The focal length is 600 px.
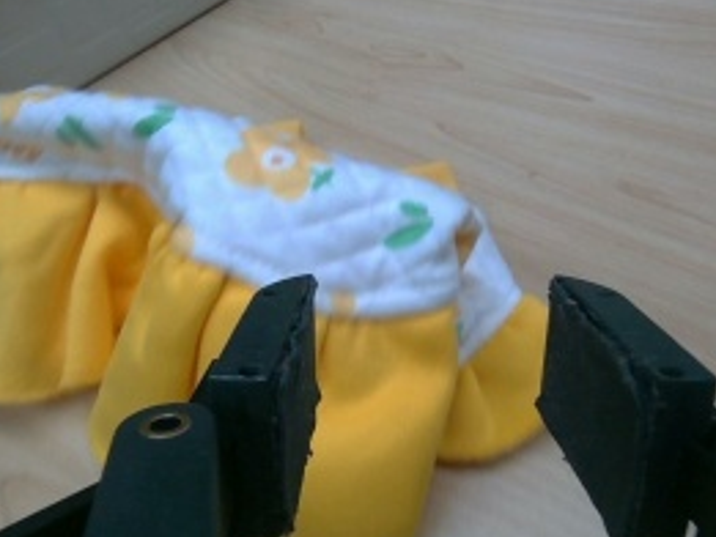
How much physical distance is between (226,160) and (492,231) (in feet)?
0.357

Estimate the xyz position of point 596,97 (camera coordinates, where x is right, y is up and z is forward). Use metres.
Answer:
(0.115, 0.083, 0.285)

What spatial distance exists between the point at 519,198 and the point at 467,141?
0.046 meters

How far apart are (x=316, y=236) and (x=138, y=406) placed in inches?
2.89

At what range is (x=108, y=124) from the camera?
195 millimetres

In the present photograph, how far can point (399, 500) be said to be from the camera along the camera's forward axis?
0.154 meters

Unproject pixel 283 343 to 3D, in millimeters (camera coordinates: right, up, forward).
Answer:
(-10, -10, 80)

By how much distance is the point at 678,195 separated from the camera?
0.234m

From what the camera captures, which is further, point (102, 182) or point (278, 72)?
point (278, 72)

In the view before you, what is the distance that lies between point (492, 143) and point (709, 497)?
0.224 meters

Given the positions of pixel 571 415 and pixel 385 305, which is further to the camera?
pixel 385 305

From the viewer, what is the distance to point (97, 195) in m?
0.203

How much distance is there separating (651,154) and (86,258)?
22.7 centimetres

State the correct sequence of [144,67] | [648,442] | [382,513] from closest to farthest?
[648,442], [382,513], [144,67]

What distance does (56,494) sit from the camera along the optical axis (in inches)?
7.45

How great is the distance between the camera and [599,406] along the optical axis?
0.080 metres

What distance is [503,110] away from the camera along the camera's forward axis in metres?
0.289

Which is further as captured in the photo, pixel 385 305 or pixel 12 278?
pixel 12 278

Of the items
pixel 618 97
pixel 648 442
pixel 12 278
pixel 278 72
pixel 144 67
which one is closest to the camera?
pixel 648 442

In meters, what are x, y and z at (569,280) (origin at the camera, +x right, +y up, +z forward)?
(0.034, -0.002, 0.096)

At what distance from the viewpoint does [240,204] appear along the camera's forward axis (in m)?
0.176

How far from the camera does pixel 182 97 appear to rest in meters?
0.342

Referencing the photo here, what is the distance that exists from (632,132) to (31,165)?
0.793ft
